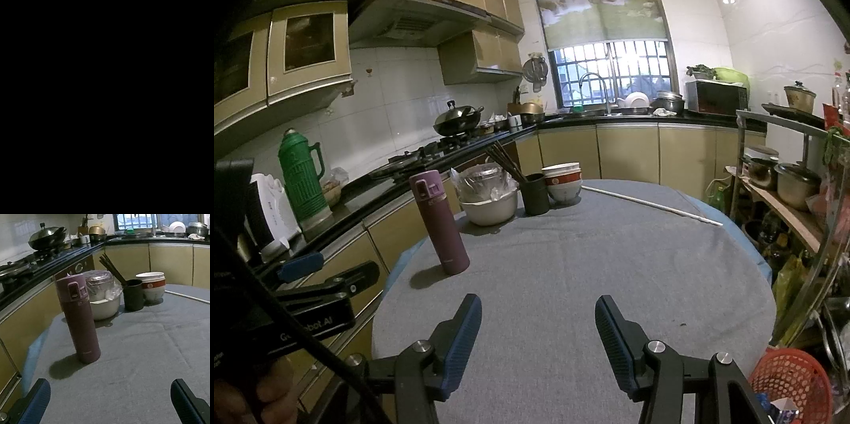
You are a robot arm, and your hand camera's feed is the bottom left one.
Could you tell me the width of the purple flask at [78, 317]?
Around 6.1 cm across.

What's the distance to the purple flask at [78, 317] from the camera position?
37.8 cm from the camera.

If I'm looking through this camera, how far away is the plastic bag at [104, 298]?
I'd estimate 56.3 cm.

